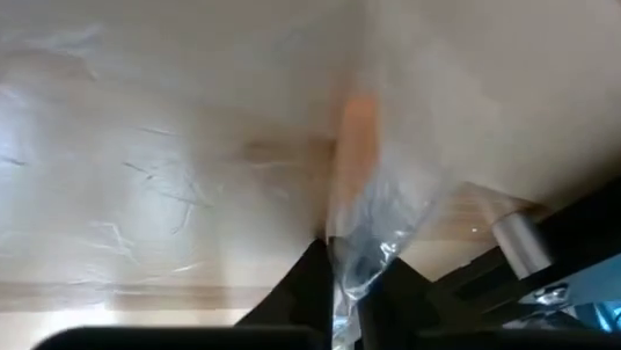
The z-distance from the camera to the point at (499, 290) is 12.8cm.
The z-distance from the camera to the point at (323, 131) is 7.1cm.
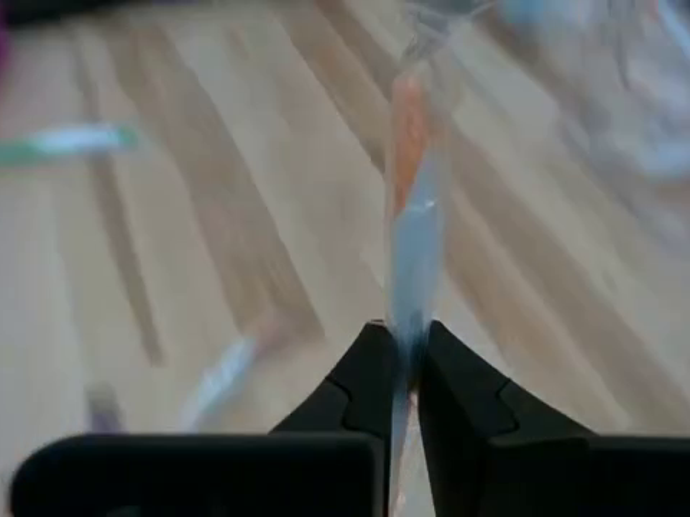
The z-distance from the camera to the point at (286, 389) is 25.8cm.
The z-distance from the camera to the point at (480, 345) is 27.2cm.
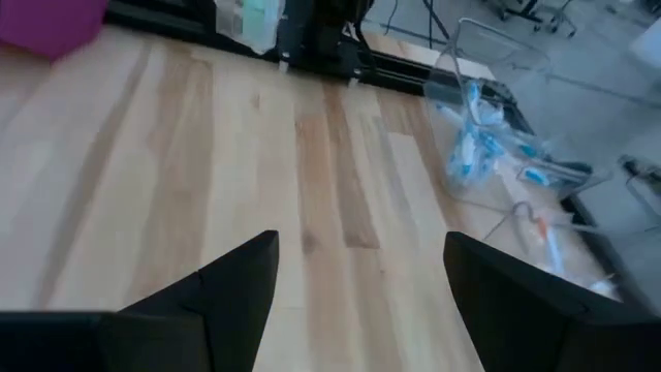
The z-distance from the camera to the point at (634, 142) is 320.8cm.
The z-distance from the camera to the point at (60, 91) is 33.1cm.
